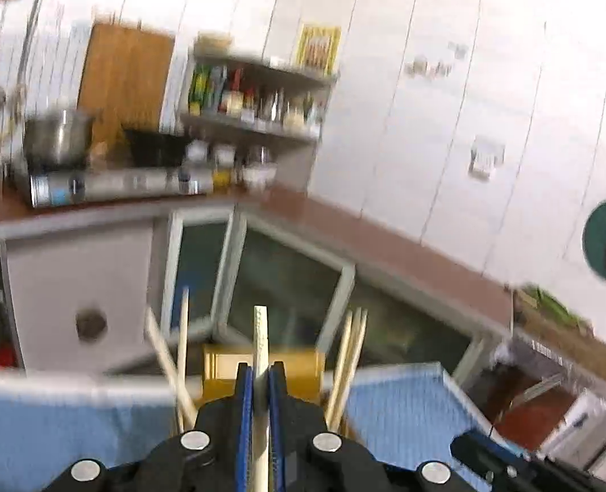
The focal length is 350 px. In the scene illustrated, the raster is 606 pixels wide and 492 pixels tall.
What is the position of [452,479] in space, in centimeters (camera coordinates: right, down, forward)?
(3.5, 4.9, 5.9)

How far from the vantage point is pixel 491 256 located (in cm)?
142.5

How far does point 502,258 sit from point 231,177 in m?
1.306

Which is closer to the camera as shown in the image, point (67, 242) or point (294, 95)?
point (67, 242)

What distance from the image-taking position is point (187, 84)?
1.598 m

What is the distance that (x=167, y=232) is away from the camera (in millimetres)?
1164

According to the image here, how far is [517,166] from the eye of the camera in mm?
1308

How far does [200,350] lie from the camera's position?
1561mm

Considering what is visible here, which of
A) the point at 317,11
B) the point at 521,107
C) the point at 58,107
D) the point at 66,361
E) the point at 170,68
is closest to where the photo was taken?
the point at 66,361

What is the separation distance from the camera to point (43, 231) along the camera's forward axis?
79.6 centimetres

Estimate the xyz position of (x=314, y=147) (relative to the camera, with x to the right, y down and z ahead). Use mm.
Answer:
(67, -525, 1836)

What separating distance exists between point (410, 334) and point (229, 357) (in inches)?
38.82

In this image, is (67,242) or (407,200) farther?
(407,200)

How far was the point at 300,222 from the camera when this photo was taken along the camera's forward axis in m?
1.323

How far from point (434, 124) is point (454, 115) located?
0.110 metres

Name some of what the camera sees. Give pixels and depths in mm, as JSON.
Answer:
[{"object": "kitchen counter", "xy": [374, 244], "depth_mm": 1331}, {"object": "pot", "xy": [58, 136], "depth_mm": 851}, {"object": "yellow slotted utensil caddy", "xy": [300, 372], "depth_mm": 282}]

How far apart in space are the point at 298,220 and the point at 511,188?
95.2cm

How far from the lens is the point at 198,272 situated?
1381 mm
